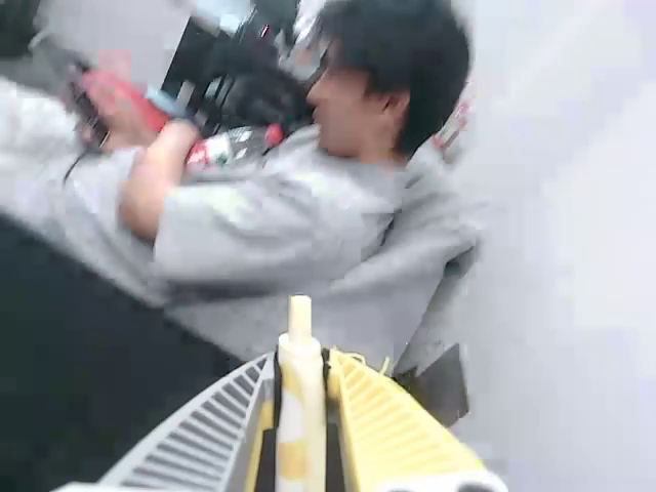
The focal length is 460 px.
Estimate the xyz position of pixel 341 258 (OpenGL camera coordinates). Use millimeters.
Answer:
(31, -20, -595)

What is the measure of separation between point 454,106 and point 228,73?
0.545 m

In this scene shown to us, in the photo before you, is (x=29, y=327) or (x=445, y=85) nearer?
(x=29, y=327)

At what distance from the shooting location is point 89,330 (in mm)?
424

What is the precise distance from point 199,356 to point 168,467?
1.345 ft

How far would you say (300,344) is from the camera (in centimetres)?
13.1

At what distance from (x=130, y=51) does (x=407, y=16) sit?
1645 mm

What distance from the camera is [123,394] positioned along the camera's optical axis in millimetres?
401

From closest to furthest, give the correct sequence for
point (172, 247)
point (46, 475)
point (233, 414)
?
1. point (233, 414)
2. point (46, 475)
3. point (172, 247)

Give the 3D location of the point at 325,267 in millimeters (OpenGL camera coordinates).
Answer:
(10, -30, -594)

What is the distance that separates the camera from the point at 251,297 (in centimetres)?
62.0

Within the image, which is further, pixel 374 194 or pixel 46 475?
pixel 374 194

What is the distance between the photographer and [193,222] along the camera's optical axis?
0.584m

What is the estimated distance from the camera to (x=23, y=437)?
1.112 feet

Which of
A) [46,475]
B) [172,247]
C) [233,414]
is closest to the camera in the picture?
[233,414]

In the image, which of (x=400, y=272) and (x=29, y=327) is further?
(x=400, y=272)

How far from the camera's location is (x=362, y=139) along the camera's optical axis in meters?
0.640

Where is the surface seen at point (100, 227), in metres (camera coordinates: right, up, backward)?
(-0.290, 0.022, -0.625)

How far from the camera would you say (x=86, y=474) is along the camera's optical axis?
1.134ft

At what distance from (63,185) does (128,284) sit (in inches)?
6.82

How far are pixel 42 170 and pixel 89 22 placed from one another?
5.181 feet

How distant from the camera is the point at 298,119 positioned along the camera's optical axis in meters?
0.997

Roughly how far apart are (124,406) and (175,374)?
0.185 ft
